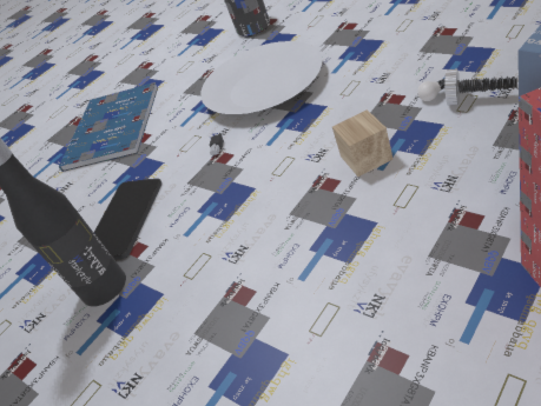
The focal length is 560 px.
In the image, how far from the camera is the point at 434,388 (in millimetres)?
486

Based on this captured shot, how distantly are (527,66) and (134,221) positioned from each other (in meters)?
0.530

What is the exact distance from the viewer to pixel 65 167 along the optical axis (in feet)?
3.092

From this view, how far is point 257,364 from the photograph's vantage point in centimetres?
56.2

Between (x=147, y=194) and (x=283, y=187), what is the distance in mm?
205

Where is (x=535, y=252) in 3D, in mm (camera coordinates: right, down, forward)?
(243, 45, 500)

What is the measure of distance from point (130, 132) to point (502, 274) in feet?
2.116

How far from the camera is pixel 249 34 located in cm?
109.1

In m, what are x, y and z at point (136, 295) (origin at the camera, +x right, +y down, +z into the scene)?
(-0.162, 0.112, 0.684)

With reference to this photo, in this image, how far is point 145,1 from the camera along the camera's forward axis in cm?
142.6

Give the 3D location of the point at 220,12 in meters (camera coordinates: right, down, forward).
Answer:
(-0.109, -0.422, 1.232)

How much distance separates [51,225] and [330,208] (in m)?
0.318

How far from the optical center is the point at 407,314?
54.7cm

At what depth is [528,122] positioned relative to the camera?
41.5 centimetres

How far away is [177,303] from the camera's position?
25.77 inches

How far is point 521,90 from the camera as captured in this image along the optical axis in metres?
0.481
